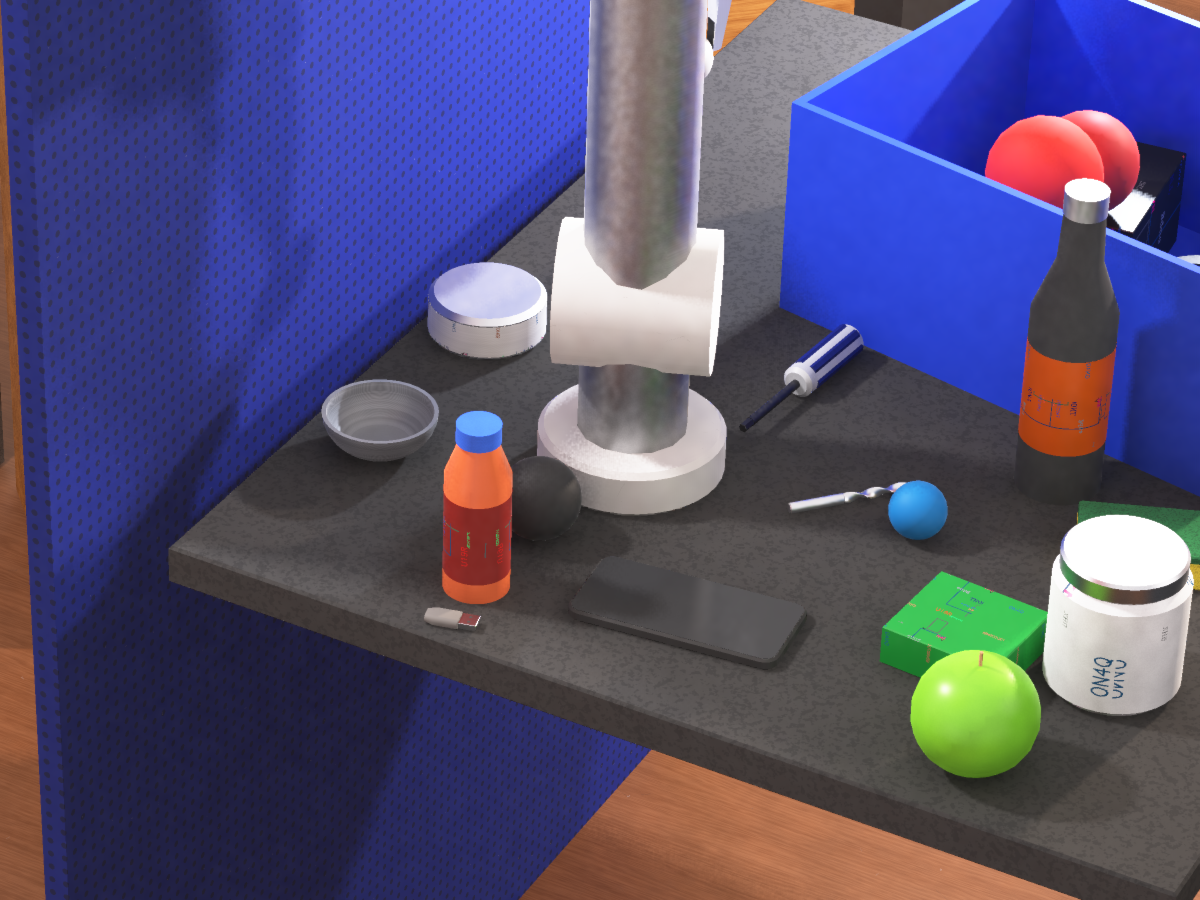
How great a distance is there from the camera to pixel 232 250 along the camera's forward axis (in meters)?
3.114

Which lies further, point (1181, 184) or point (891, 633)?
point (1181, 184)

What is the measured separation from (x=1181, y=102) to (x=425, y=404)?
636mm

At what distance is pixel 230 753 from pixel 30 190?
24.90 inches

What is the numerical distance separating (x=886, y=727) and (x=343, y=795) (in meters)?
0.825

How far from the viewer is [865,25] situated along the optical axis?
3607mm

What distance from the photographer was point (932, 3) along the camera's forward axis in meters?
5.158

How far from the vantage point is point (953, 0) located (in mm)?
5219

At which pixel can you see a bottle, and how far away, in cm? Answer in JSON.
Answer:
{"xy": [1069, 359], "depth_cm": 297.3}

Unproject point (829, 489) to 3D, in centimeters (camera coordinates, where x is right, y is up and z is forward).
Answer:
(15.7, -2.7, 304.6)

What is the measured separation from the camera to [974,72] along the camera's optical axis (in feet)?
10.892

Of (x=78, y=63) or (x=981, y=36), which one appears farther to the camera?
(x=981, y=36)

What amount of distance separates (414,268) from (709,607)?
571 millimetres

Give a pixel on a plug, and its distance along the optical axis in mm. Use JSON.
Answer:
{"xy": [452, 619], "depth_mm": 2894}

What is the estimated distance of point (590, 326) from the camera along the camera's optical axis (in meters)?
2.947

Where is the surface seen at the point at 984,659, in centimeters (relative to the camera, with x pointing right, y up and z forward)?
(23.8, -13.0, 276.1)

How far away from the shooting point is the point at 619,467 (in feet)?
9.835

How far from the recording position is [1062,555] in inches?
110.71
